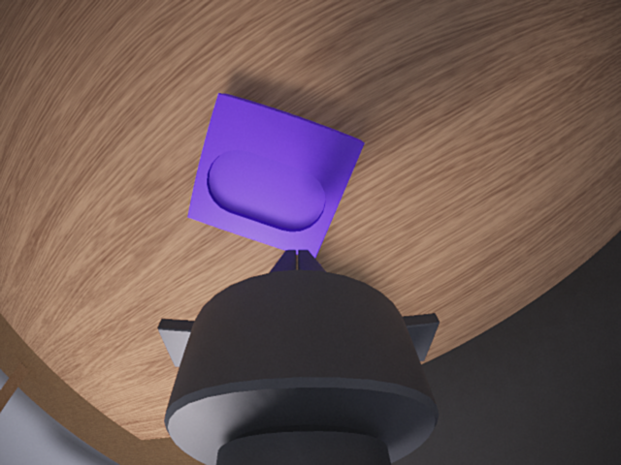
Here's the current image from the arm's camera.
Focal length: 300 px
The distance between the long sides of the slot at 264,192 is 4 centimeters.
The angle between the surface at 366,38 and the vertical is 90 degrees.
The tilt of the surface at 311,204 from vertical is 90 degrees.
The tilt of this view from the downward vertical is 25 degrees.
